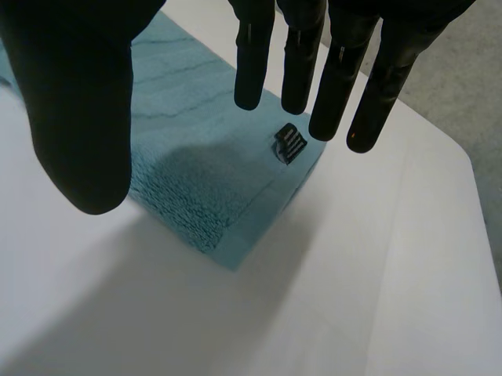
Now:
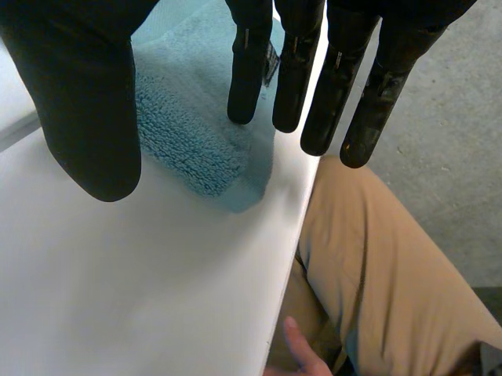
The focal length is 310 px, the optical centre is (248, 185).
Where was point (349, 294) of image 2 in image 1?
out of view
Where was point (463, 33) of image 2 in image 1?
out of view
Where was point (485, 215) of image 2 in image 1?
out of view
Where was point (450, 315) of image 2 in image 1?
out of view
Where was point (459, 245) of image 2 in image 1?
out of view
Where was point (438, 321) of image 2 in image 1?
out of view
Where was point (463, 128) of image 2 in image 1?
out of view
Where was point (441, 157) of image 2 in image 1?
out of view
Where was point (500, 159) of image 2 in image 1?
out of view
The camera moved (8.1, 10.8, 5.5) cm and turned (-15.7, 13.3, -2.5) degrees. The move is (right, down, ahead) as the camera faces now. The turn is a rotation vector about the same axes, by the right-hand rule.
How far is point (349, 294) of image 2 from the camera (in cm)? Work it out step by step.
In image 1: out of view, so can't triangulate
Estimated depth ~ 35.6 cm
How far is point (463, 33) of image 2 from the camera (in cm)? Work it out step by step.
In image 1: out of view, so can't triangulate
Estimated depth ~ 54.5 cm
